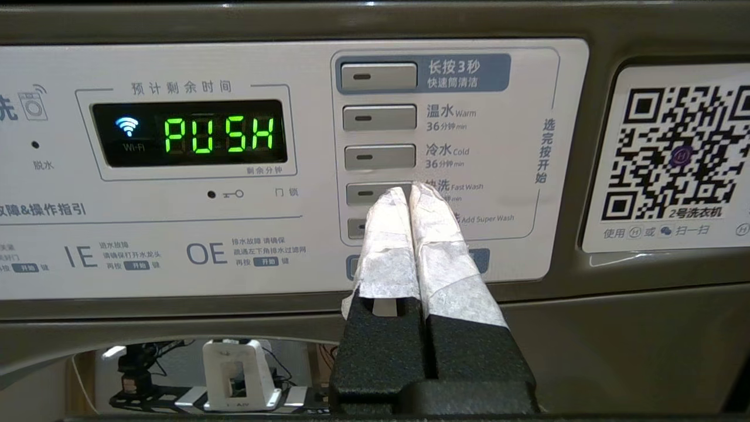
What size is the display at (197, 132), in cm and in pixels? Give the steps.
Real span ≈ 7.5 cm
Edges: (99, 135), (283, 131)
Span in pixels = sqrt((283 - 99)^2 + (135 - 131)^2) = 184 px
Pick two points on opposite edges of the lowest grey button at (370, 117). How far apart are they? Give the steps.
Real span ≈ 3.0 cm
Edges: (343, 118), (416, 116)
Span in pixels = sqrt((416 - 343)^2 + (118 - 116)^2) = 73 px
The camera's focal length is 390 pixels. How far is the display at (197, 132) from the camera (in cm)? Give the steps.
Distance from the camera = focal length * real span / span in pixels = 390 * 7.5 / 184 = 15.9 cm
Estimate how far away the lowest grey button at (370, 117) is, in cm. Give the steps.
Distance from the camera = focal length * real span / span in pixels = 390 * 3.0 / 73 = 16.0 cm
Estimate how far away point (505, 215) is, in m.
0.179
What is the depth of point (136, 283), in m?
0.180
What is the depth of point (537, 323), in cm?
21.0
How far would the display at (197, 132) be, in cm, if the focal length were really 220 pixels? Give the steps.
Distance from the camera = focal length * real span / span in pixels = 220 * 7.5 / 184 = 9.0 cm
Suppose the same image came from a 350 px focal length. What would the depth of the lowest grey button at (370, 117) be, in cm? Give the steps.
Distance from the camera = focal length * real span / span in pixels = 350 * 3.0 / 73 = 14.4 cm
